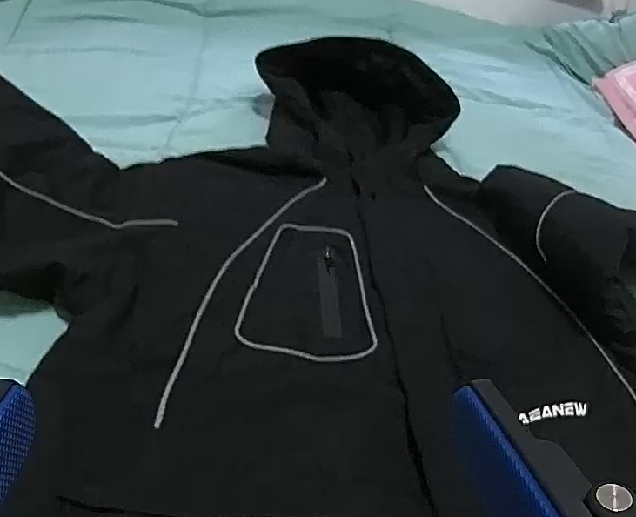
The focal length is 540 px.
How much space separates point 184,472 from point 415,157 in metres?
0.477

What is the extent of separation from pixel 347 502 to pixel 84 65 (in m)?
0.735

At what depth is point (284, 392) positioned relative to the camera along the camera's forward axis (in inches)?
14.15

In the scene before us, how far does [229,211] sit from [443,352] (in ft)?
0.797

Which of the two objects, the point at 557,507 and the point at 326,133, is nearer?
the point at 557,507

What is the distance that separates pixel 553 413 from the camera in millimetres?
365

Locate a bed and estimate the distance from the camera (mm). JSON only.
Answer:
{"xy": [102, 46], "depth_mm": 813}

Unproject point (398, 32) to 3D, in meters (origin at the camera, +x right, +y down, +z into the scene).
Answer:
(0.179, -0.466, 1.050)

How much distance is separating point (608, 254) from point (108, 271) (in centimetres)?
41.7

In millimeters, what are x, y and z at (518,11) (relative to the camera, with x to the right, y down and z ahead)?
(507, -588, 1156)

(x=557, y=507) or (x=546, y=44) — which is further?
(x=546, y=44)

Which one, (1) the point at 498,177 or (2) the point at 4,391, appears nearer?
(2) the point at 4,391

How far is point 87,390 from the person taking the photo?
315 millimetres

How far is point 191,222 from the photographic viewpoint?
1.596 ft

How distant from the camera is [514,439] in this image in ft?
0.294

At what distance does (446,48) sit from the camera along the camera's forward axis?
1045mm

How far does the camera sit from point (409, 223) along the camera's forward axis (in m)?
0.556

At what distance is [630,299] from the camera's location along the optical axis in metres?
0.440
